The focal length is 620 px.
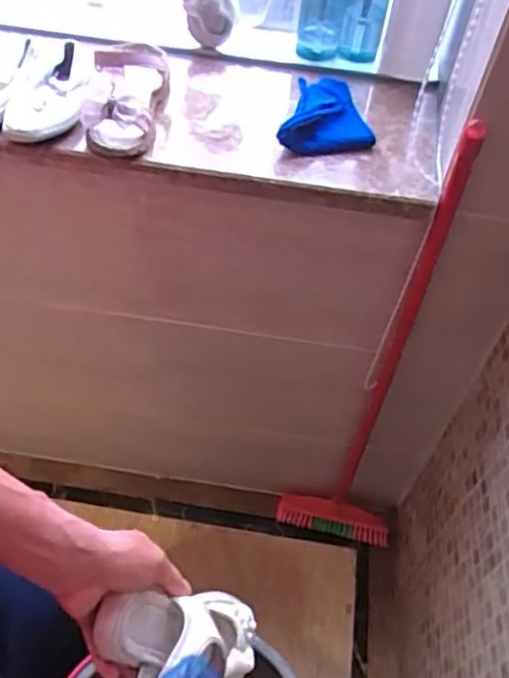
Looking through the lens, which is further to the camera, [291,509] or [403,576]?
[291,509]

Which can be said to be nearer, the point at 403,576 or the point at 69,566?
the point at 69,566

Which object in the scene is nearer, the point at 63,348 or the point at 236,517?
the point at 63,348

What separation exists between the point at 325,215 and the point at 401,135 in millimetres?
146

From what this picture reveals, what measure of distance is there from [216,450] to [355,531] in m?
0.344

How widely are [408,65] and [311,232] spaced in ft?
0.944

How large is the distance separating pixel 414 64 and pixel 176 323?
0.519m

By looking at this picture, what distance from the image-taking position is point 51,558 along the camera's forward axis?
47.0 cm

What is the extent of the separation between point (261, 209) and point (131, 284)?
10.90 inches

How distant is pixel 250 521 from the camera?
1386 millimetres

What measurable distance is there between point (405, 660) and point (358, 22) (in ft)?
3.486

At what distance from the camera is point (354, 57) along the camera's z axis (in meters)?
0.891

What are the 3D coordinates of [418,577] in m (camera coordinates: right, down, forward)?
(0.296, 0.432, 1.130)

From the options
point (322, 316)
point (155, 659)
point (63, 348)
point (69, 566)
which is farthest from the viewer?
point (63, 348)

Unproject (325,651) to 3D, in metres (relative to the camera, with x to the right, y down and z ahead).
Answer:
(0.140, 0.615, 1.228)

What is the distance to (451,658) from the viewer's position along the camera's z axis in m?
0.918

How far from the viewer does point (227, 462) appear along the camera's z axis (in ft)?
4.426

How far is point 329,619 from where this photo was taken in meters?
1.247

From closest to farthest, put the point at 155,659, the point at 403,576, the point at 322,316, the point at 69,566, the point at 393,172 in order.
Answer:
1. the point at 69,566
2. the point at 155,659
3. the point at 393,172
4. the point at 322,316
5. the point at 403,576

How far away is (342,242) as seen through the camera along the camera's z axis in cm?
80.8

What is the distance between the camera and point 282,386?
3.654 feet

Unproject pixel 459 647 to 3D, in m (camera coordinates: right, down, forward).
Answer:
(0.294, 0.442, 0.893)

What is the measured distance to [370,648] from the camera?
4.070ft
